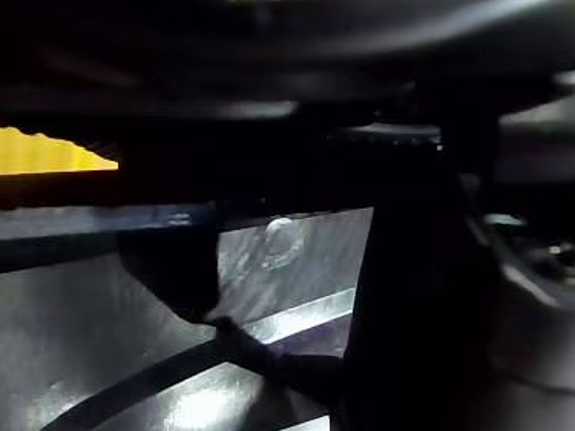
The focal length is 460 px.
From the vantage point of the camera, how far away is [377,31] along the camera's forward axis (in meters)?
0.050

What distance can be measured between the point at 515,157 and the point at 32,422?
0.092 m

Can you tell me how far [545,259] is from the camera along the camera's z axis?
1.95 inches

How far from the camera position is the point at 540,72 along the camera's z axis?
0.053 metres

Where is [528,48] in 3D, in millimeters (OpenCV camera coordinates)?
(25, -17, 51)

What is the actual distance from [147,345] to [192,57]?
0.060 metres

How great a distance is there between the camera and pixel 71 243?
7.1 cm

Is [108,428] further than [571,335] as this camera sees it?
Yes

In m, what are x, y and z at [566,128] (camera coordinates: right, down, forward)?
(0.031, -0.010, 0.054)

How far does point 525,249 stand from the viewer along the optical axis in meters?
0.050

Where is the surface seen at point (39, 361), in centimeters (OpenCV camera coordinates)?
(-4.5, 2.6, 7.8)

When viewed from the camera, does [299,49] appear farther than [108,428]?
No

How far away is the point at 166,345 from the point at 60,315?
23 millimetres

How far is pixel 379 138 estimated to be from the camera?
0.071 m

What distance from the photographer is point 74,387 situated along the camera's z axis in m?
0.084

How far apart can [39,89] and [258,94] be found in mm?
27

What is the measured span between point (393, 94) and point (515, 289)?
0.026 metres

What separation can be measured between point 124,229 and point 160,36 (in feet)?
0.113

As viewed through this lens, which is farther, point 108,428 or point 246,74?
point 108,428

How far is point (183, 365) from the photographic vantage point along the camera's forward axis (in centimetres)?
9.5

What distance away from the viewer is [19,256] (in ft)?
0.223
